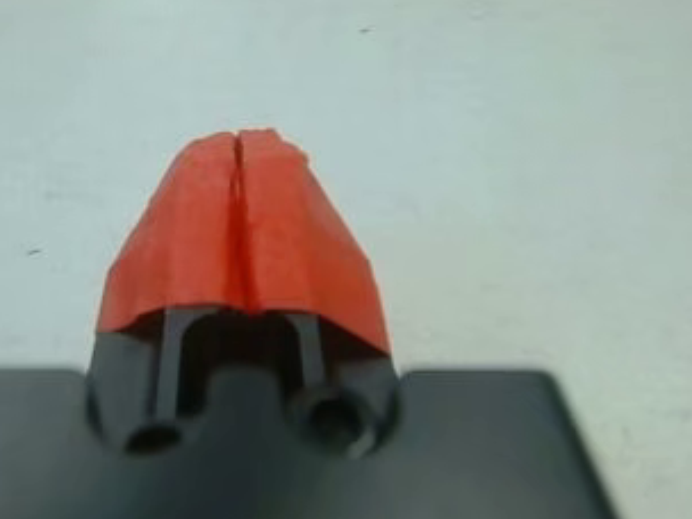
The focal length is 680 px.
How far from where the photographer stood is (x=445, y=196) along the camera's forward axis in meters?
0.175

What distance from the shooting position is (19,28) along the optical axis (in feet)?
0.842

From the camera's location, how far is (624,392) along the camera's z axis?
0.137 m

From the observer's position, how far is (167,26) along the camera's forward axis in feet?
0.810

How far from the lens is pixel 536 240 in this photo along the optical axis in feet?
0.538

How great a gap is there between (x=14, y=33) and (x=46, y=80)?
47 mm

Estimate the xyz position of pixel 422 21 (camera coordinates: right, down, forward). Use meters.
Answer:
(0.026, -0.082, 0.235)

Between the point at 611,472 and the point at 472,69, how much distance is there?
12.8 centimetres

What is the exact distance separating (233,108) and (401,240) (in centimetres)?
7.7

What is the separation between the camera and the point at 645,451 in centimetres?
12.9

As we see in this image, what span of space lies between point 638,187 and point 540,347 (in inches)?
2.16

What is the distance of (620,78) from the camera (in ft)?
0.674

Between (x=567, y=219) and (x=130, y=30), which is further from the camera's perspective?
(x=130, y=30)

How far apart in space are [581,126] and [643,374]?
7.7 centimetres

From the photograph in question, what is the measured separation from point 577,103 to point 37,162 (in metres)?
0.158

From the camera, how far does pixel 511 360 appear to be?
0.143 metres

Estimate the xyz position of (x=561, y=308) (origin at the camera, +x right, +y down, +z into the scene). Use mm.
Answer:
(44, 10, 151)

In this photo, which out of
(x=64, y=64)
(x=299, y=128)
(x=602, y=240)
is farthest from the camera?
(x=64, y=64)

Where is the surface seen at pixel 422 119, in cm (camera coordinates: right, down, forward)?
(2.1, -4.0, 19.8)

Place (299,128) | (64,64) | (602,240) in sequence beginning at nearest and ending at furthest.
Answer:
(602,240)
(299,128)
(64,64)

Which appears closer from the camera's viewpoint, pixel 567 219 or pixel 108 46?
pixel 567 219

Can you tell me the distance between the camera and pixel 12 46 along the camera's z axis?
24.6 centimetres

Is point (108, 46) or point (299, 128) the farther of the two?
point (108, 46)
